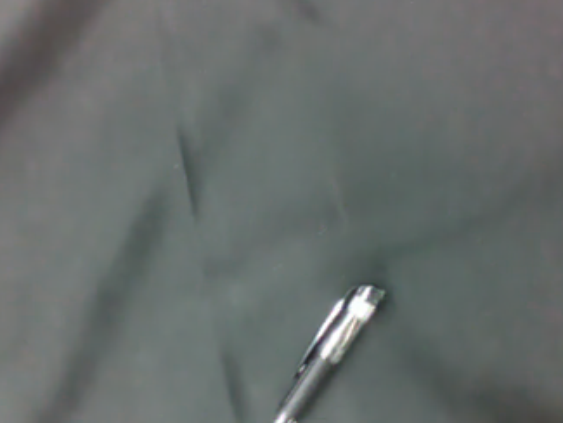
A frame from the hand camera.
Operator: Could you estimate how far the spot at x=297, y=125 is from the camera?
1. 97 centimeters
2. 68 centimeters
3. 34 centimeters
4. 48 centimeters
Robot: 3.
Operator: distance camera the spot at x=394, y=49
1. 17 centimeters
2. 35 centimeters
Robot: 2.
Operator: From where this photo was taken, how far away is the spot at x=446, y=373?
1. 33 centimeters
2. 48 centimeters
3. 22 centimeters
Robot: 1.
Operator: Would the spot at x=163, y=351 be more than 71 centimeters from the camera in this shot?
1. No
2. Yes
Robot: 1.
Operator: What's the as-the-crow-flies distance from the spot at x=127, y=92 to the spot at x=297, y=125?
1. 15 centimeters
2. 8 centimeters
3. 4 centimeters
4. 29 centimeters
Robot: 2.
